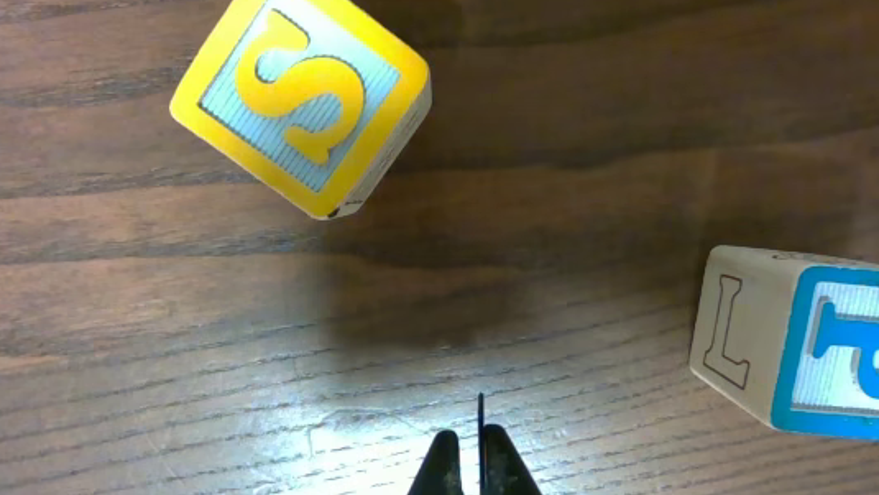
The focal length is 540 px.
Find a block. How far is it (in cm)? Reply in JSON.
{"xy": [825, 336], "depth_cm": 8.9}
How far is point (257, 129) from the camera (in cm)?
8.3
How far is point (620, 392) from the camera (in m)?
0.12
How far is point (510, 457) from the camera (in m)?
0.08
